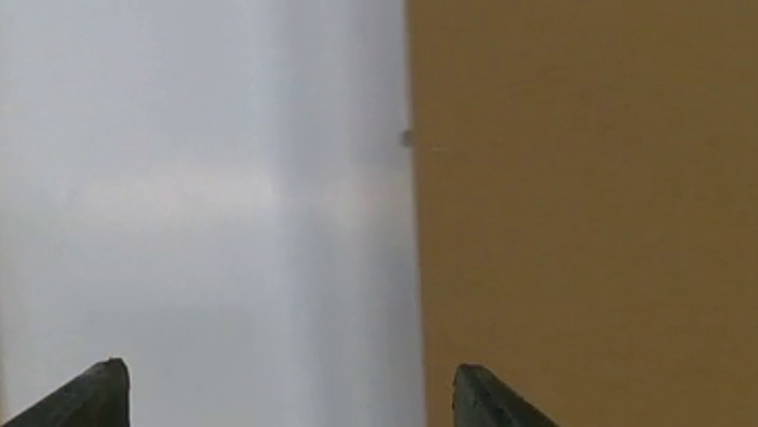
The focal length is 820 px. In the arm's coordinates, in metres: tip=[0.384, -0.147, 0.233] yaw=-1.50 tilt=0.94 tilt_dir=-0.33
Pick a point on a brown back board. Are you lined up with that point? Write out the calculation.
Brown back board: at (700, 17)
Spot straight below the gripper: (64, 305)
Gap right in the image ≈ 0.151 m
Gap up in the image ≈ 0.094 m
Image right, in the arm's axes = (cos(yaw), sin(yaw)) = (cos(-1.50), sin(-1.50)) = (0.071, -0.997)
Image up, in the arm's axes = (-sin(yaw), cos(yaw)) = (0.997, 0.071)
Move = gap right × image right + gap up × image up = 0.151 × (0.071, -0.997) + 0.094 × (0.997, 0.071) = (0.104, -0.144) m
Goal = tip + move = (0.384, -0.147) + (0.104, -0.144) = (0.488, -0.291) m
Length of the move = √(0.104² + (-0.144)²) = 0.178 m
Lined up (within 0.02 m)? 0.178 ≥ 0.02, so no
